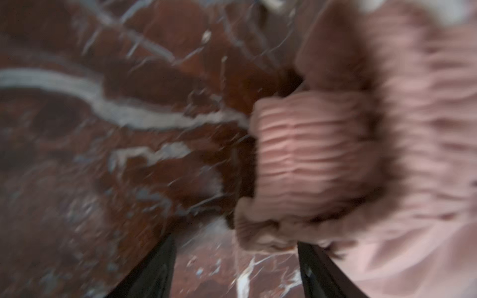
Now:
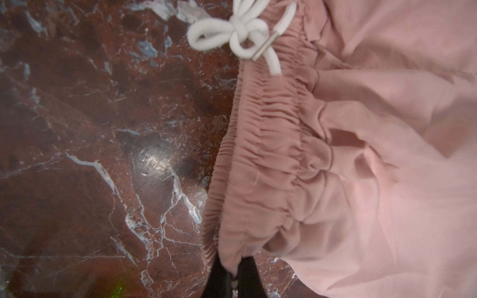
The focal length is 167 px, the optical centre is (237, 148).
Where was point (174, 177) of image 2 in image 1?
out of view
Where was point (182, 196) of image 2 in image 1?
out of view
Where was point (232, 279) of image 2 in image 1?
on the gripper
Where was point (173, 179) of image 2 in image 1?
out of view
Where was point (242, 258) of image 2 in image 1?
on the gripper
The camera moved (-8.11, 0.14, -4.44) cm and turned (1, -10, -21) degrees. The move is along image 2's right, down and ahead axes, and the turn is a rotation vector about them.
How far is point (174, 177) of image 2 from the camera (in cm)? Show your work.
Same point in image 1: out of view, so can't triangulate
Depth by eye: about 12.6 cm
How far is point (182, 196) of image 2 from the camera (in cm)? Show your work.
Same point in image 1: out of view, so can't triangulate
Depth by eye: about 13.1 cm
